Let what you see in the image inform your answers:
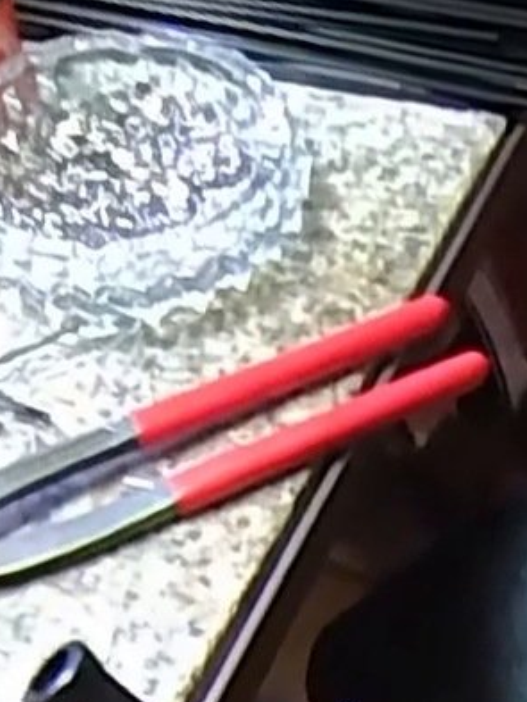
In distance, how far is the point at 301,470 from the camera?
1.256ft

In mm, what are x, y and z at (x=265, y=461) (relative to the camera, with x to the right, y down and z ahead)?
(1, 33, 382)

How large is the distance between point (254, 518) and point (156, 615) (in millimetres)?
42

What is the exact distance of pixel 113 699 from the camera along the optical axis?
0.635 ft

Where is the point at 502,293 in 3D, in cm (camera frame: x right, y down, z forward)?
(23.2, -5.4, 126.0)

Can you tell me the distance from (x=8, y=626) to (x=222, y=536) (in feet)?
0.218

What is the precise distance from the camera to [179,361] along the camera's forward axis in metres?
0.417

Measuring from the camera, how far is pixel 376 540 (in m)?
1.181

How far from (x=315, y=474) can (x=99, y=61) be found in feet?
0.623

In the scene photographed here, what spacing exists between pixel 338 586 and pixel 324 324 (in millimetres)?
798

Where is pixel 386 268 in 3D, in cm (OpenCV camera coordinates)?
(4.2, -2.7, 44.1)

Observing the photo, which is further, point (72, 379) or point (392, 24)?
point (392, 24)

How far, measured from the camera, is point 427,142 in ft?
1.579

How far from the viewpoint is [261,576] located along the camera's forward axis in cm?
36.9

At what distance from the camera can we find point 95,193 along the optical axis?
0.457 m

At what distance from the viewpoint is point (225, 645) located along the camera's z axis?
1.150ft

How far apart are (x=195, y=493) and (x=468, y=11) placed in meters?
0.212

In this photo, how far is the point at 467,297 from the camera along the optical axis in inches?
49.04

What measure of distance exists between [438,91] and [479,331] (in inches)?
30.99
